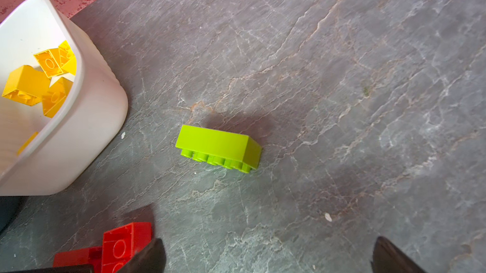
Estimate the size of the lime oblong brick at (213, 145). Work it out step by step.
Actual size ~ 7.0 cm
Endpoints: (178, 137), (260, 157)
Size in the image = sqrt((260 - 178)**2 + (157 - 137)**2) = 84 px
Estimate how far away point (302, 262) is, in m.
0.149
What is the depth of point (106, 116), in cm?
21.9
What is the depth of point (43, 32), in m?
0.309
